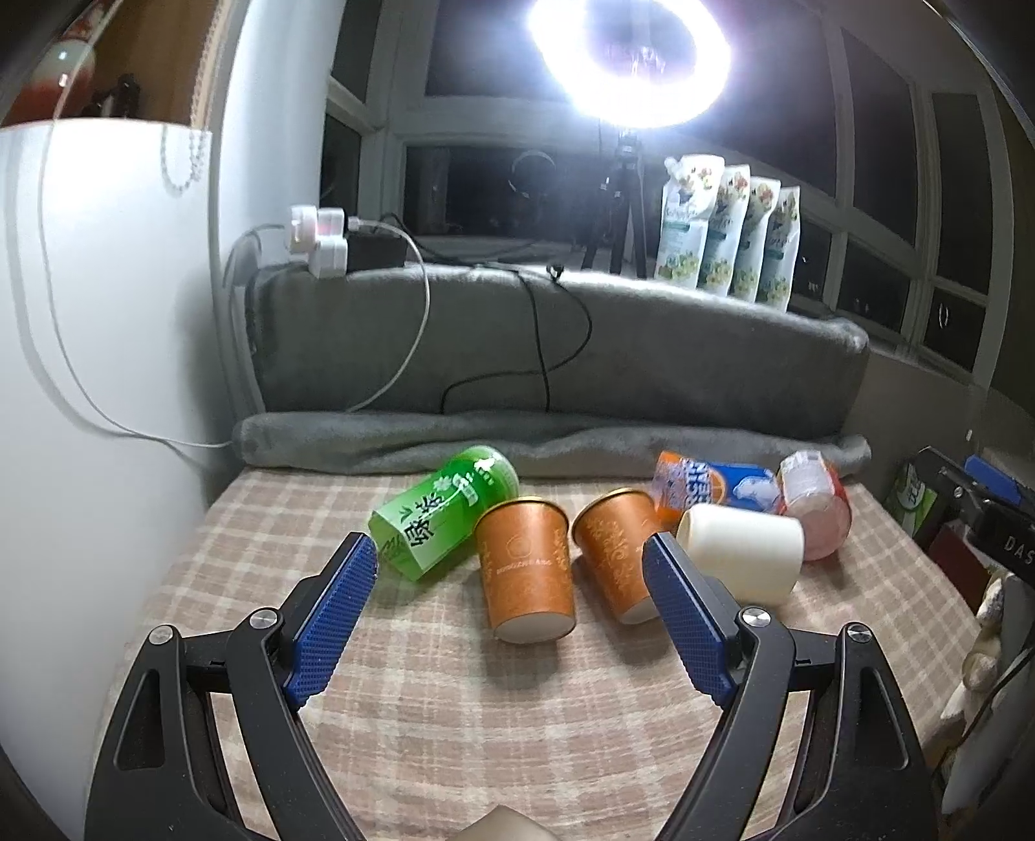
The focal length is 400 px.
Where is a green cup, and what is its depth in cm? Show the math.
Position in the image: (447, 521)
Opposite edges: (421, 480), (469, 540)
Size in the image = sqrt((469 - 421)^2 + (540 - 480)^2) = 77 px
Real size ≈ 5.7 cm
Distance = focal length * real size / size in the image = 400 * 5.7 / 77 = 29.6 cm
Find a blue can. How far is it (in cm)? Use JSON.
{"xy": [712, 486], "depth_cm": 31.8}
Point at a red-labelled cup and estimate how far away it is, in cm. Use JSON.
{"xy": [816, 508], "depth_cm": 27.4}
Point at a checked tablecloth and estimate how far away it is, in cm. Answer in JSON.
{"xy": [518, 712], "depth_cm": 19.1}
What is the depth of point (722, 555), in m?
0.244
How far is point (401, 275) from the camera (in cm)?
35.8
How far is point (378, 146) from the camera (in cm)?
82.4
